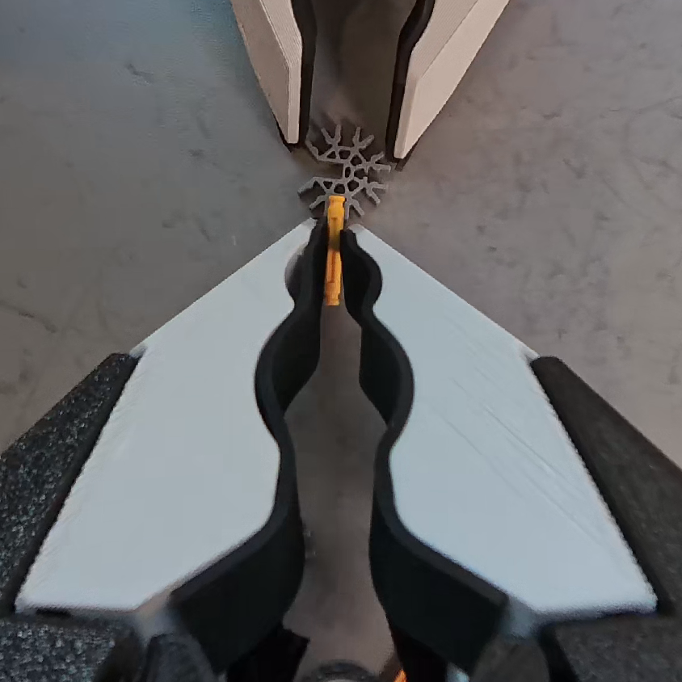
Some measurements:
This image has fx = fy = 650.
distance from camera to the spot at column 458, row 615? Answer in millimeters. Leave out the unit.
70
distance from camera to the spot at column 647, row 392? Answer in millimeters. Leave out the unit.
155
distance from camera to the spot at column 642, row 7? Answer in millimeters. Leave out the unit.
156
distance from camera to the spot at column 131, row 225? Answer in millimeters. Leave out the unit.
156
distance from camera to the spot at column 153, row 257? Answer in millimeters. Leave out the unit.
156
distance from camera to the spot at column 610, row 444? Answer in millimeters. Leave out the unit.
83
